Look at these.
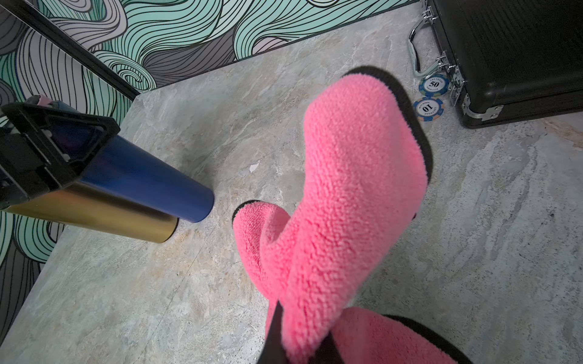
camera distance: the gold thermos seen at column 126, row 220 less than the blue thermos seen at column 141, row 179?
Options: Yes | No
No
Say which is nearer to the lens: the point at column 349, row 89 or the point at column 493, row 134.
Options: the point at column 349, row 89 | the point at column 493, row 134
the point at column 349, row 89
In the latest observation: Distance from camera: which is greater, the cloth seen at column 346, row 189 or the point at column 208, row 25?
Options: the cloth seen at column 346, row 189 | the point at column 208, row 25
the point at column 208, row 25
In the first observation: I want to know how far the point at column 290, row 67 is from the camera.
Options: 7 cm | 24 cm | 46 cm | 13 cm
46 cm
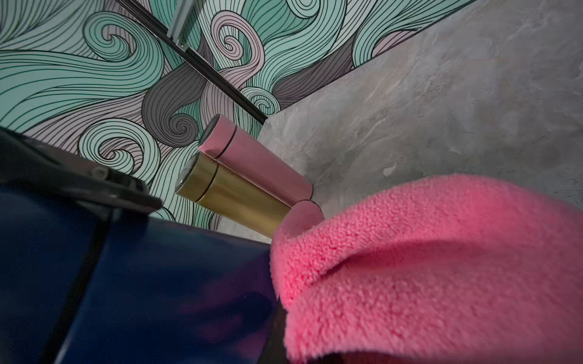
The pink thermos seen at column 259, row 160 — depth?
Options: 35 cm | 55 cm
35 cm
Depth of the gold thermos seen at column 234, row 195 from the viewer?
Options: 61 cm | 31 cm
31 cm
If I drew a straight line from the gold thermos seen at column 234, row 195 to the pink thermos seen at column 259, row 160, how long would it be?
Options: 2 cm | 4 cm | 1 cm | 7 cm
7 cm
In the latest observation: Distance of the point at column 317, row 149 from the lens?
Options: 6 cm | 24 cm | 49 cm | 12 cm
49 cm
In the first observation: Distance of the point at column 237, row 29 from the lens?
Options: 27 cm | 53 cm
53 cm
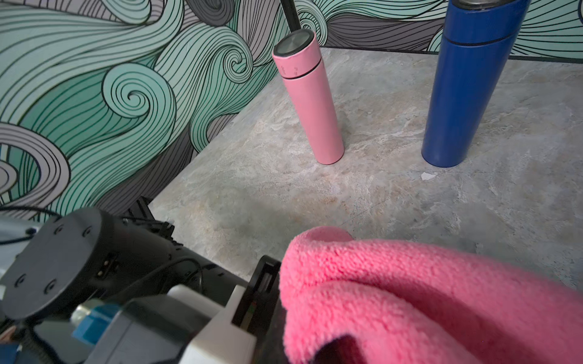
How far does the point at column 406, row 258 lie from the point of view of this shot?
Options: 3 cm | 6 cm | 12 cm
6 cm
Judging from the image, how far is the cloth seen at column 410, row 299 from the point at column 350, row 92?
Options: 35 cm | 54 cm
54 cm
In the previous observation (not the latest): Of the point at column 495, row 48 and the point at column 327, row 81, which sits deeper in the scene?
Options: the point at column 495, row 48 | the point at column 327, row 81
the point at column 327, row 81
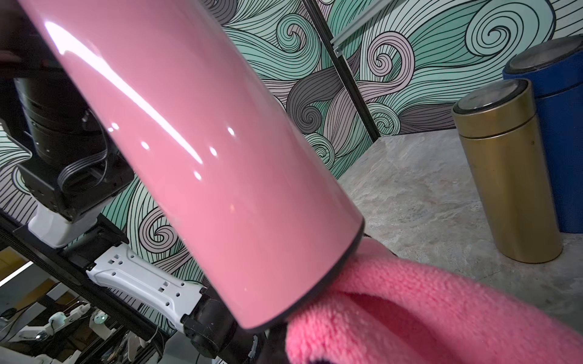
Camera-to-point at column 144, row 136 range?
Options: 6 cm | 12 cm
6 cm
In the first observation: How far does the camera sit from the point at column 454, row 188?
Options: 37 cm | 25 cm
25 cm
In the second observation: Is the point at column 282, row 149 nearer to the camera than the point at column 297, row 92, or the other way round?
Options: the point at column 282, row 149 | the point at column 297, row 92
the point at column 282, row 149
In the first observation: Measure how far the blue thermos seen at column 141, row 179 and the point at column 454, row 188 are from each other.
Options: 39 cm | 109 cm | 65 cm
39 cm
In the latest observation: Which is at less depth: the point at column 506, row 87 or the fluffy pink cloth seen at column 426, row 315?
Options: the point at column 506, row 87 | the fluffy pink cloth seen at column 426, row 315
the fluffy pink cloth seen at column 426, row 315
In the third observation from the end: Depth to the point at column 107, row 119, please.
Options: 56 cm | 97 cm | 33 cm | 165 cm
56 cm
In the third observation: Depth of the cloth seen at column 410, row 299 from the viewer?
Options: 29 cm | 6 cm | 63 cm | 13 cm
6 cm
